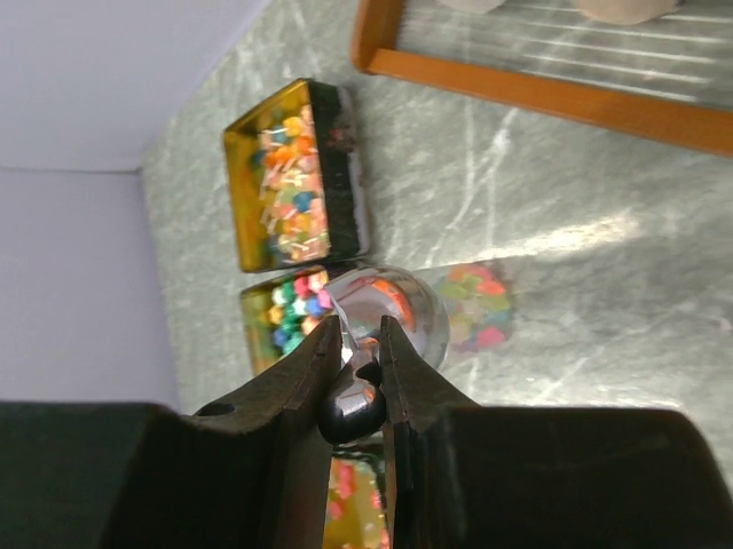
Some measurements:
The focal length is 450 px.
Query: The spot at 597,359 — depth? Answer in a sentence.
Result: From the viewpoint of this photo, the spot at 597,359 is 0.30 meters away.
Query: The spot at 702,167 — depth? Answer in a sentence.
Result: From the viewpoint of this photo, the spot at 702,167 is 0.25 meters away.
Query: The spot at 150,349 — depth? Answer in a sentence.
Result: From the viewpoint of this photo, the spot at 150,349 is 0.86 meters away.
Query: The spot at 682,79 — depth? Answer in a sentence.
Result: From the viewpoint of this photo, the spot at 682,79 is 0.25 meters away.
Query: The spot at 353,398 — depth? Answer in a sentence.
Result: From the viewpoint of this photo, the spot at 353,398 is 0.10 meters away.
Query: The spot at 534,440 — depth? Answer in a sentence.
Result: From the viewpoint of this photo, the spot at 534,440 is 0.03 meters away.
